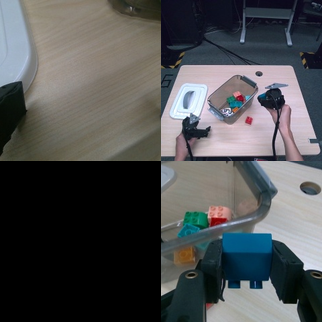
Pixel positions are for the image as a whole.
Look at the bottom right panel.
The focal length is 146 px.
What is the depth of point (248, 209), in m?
0.23
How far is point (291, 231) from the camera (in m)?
0.30
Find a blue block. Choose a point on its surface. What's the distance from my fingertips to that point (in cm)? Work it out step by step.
Where the fingertips would meet: at (244, 252), depth ≈ 11.2 cm
Blue block: at (246, 255), depth ≈ 9.5 cm
Ahead = object depth - fingertip depth = 9.5 - 11.2 = -1.7 cm
Right of the fingertips ≈ 0.0 cm
Down from the fingertips ≈ 0.1 cm
Distance = √(ahead² + right² + down²) = √((-1.7)² + 0.0² + 0.1²) = 1.7 cm
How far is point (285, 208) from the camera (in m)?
0.33
